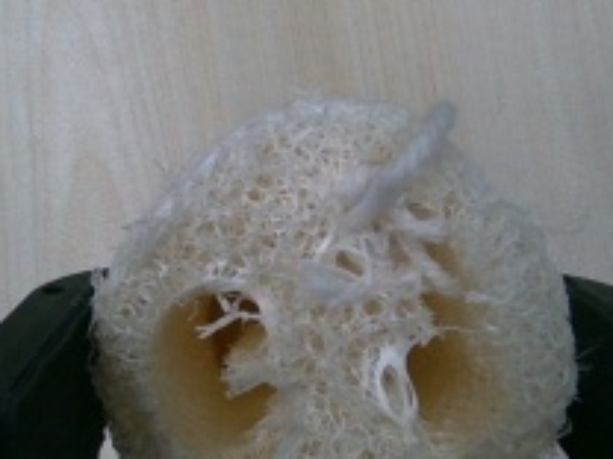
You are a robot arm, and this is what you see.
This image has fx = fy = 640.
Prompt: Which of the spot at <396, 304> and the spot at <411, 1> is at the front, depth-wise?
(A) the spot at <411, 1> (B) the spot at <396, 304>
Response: (B)

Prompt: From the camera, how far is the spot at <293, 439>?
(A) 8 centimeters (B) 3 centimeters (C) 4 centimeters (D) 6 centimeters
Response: (A)

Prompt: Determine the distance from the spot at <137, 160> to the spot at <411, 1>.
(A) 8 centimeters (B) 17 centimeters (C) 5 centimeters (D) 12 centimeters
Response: (A)

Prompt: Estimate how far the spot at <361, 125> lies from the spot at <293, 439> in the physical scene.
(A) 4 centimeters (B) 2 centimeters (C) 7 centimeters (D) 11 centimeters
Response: (A)

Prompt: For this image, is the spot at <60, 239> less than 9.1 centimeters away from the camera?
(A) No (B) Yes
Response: (A)

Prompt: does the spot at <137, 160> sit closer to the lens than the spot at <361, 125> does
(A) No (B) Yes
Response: (A)

